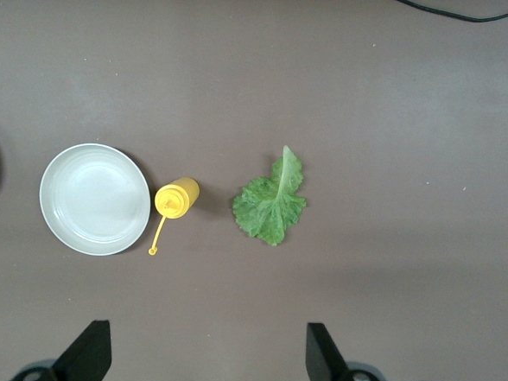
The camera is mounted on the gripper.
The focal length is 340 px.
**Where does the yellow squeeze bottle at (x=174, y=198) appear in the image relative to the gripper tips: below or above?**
above

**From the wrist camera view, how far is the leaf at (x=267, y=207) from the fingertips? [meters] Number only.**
0.424

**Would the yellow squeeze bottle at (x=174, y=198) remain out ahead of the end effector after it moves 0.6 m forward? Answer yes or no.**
no

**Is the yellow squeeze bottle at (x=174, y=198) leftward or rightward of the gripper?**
left

